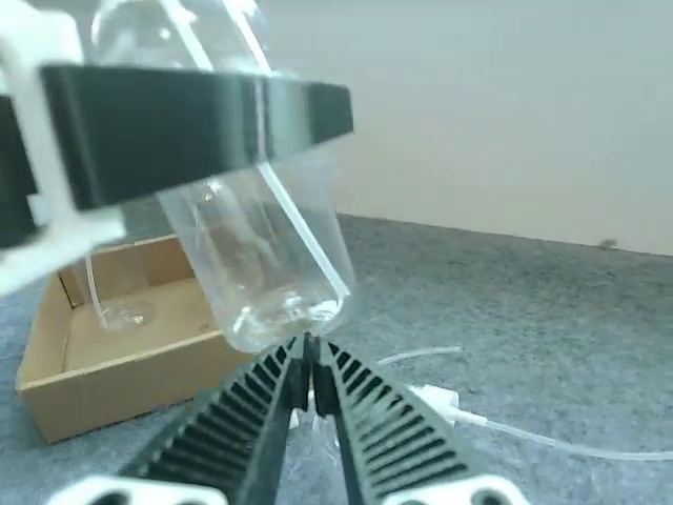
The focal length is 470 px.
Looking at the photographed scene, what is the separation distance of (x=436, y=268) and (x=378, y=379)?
29.1 cm

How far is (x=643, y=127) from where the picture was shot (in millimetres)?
360

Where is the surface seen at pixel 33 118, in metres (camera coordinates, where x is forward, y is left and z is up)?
(0.071, 0.047, 0.020)

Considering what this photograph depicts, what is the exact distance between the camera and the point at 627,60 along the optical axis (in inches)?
13.61

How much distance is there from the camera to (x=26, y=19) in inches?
2.75

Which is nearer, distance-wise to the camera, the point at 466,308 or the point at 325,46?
the point at 466,308

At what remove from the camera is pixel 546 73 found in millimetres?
372

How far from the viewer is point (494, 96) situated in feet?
1.294

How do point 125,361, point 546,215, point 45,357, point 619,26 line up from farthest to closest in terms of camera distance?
point 546,215
point 619,26
point 45,357
point 125,361

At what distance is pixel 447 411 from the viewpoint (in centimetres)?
23.6

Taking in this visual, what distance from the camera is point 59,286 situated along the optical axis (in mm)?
344

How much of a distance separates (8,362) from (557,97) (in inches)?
17.32

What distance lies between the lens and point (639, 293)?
34.4 cm

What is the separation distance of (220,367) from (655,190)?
35.1 centimetres

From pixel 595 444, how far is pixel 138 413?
0.237 metres

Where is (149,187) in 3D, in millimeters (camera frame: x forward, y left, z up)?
(81, 34, 11)

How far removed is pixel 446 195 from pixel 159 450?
1.311ft

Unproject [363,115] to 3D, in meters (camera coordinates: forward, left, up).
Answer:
(0.450, -0.014, 0.131)

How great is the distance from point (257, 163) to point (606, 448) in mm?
229

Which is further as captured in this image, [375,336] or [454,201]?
[454,201]

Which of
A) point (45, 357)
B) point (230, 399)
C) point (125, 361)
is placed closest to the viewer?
point (230, 399)

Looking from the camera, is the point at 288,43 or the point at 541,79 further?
the point at 288,43

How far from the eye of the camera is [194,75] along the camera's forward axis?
0.264 feet
